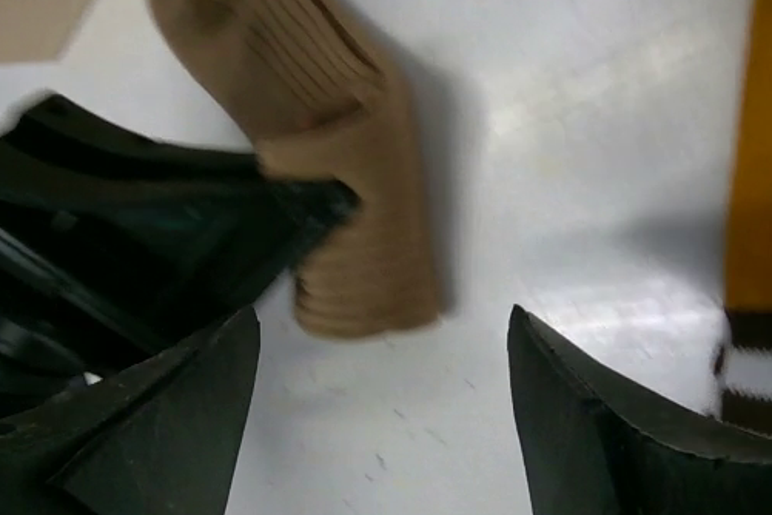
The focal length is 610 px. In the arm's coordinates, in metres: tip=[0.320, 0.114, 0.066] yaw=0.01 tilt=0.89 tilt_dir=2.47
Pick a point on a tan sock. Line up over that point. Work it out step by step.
Tan sock: at (264, 39)
Spot straight below the gripper: (521, 260)
Gap right in the picture ≈ -0.113 m
Gap up in the picture ≈ 0.064 m
Picture right, in the arm's axes = (cos(yaw), sin(yaw)) = (cos(0.01), sin(0.01)) = (1.000, 0.010)
Picture up, in the arm's axes = (-sin(yaw), cos(yaw)) = (-0.010, 1.000)
Move = gap right * picture right + gap up * picture up = -0.113 * (1.000, 0.010) + 0.064 * (-0.010, 1.000) = (-0.114, 0.063) m
Goal = tip + move = (0.320, 0.114) + (-0.114, 0.063) = (0.206, 0.177) m
Distance to move = sqrt((-0.114)^2 + 0.063^2) = 0.130 m
Lined up before moving (within 0.02 m)? 0.130 >= 0.02, so no
